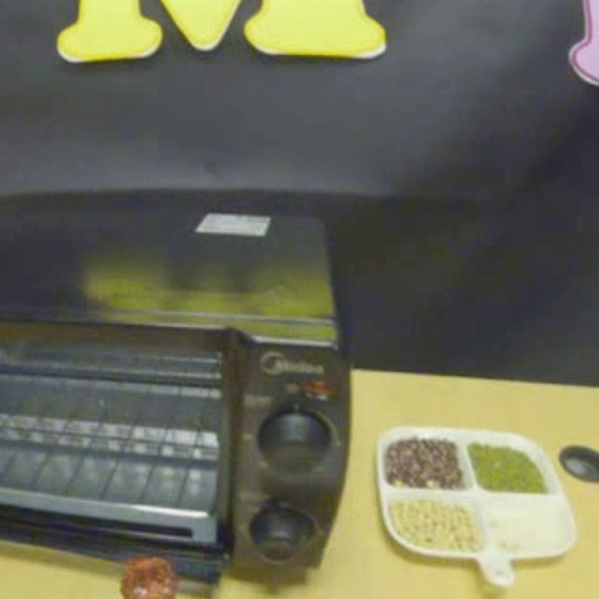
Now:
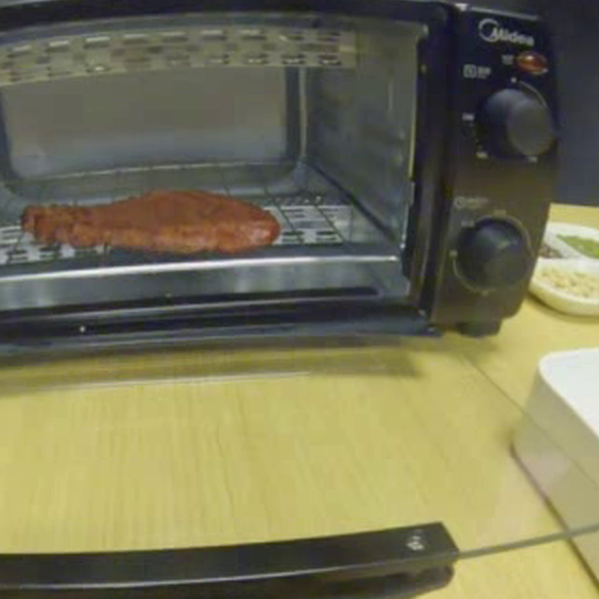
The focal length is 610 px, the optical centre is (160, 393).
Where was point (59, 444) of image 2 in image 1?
out of view
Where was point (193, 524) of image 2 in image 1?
out of view
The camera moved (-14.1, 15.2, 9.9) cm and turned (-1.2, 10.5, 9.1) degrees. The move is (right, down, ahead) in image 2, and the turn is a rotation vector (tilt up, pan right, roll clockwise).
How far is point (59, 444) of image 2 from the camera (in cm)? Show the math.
Same point in image 1: out of view, so can't triangulate
Estimated depth ≈ 24.7 cm
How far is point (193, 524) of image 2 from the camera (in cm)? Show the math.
Same point in image 1: out of view, so can't triangulate
Estimated depth ≈ 20.7 cm
